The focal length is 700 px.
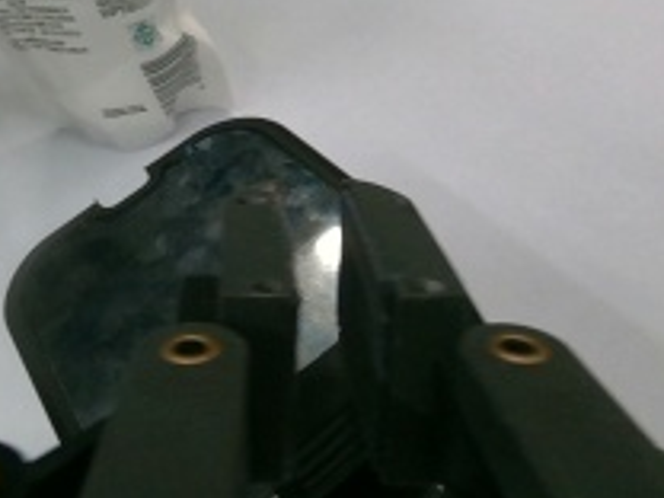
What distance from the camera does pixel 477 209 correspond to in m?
0.236

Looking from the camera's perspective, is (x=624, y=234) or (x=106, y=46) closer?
(x=624, y=234)

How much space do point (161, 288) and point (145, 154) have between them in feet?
0.573

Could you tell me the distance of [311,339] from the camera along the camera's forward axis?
0.116m

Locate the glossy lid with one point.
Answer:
(212, 218)

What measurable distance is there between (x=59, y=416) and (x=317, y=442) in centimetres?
4.6

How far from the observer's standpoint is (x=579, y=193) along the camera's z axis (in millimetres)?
232

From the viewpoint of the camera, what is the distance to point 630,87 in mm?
254

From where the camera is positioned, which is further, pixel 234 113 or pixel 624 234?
pixel 234 113

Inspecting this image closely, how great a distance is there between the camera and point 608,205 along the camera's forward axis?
22.7 cm

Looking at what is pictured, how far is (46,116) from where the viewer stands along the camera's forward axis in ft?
1.075

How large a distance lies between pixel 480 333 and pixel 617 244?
15.7cm

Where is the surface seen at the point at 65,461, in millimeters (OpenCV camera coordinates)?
(-24, 19, 62)

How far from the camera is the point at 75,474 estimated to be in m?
0.062

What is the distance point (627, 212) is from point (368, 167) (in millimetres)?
87

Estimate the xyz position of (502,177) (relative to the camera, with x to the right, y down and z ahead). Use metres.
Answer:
(0.057, -0.025, 0.242)

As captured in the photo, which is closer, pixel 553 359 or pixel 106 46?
pixel 553 359

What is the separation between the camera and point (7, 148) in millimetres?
319
